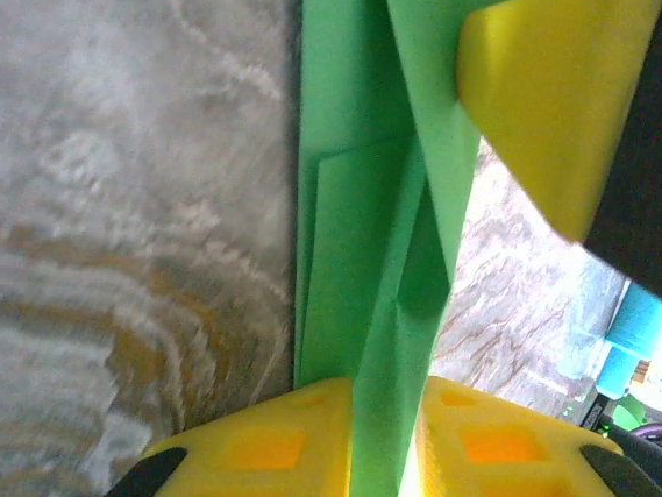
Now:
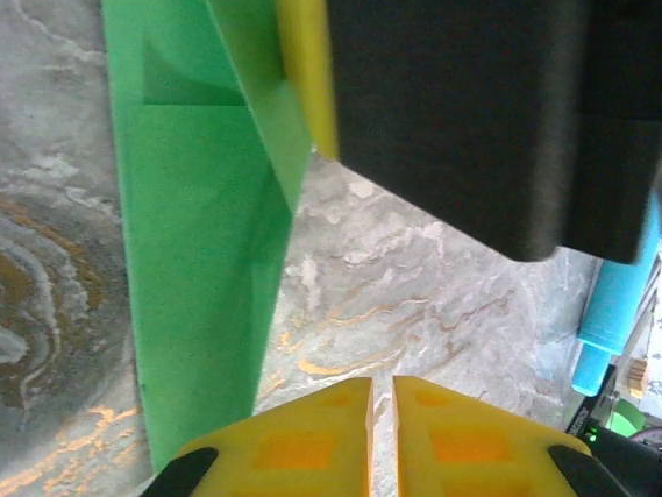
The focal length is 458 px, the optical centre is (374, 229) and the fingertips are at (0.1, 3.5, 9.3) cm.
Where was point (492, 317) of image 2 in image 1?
[550, 330]
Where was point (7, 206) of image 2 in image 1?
[144, 275]
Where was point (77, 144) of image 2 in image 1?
[222, 188]
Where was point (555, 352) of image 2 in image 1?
[587, 355]
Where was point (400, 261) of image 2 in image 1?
[492, 285]
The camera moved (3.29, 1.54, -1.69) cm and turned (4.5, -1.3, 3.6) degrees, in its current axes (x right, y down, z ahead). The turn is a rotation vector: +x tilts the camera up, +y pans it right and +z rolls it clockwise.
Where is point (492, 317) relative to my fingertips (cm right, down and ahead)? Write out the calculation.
Same point in image 1: (550, 330)
Lens distortion: small
Without the rotation = (550, 330) rotated by (-4.5, 1.3, -3.6) degrees = (573, 358)
Disparity in x = 573 − 492 = 81 px
Pixels from centre = 573 − 374 = 199 px
Depth = (focal length × move right − pixels from centre × move ahead) / disparity = (458 × 3.29 − 199 × (-1.69)) / 81 = (1506.82 − (-336.31)) / 81 = 1843.13 / 81 = 22.8 cm
Right of the camera = (x − centre x) × depth / focal length = (492 − 374) × 22.8 / 458 = 5.9 cm
Down from the camera = (y − centre y) × depth / focal length = (317 − 229) × 22.8 / 458 = 4.4 cm
Offset = (right, down, depth) − fingertips = (5.9, 4.4, 22.8) − (0.1, 3.5, 9.3) = (5.8, 0.9, 13.5) cm
Would closing now pinch that exact spot? no
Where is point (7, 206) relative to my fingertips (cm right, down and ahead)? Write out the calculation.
Same point in image 1: (144, 275)
Lens distortion: small
Without the rotation = (144, 275) rotated by (-4.5, 1.3, -3.6) degrees = (159, 325)
Disparity in x = 159 − 7 = 152 px
Pixels from centre = 159 − 374 = -215 px
Depth = (focal length × move right − pixels from centre × move ahead) / disparity = (458 × 3.29 − (-215) × (-1.69)) / 152 = (1506.82 − 363.35) / 152 = 1143.47 / 152 = 7.5 cm
Right of the camera = (x − centre x) × depth / focal length = (7 − 374) × 7.5 / 458 = -6.0 cm
Down from the camera = (y − centre y) × depth / focal length = (206 − 229) × 7.5 / 458 = -0.4 cm
Offset = (right, down, depth) − fingertips = (-6.0, -0.4, 7.5) − (0.1, 3.5, 9.3) = (-6.1, -3.9, -1.8) cm
Would closing now pinch that exact spot? no
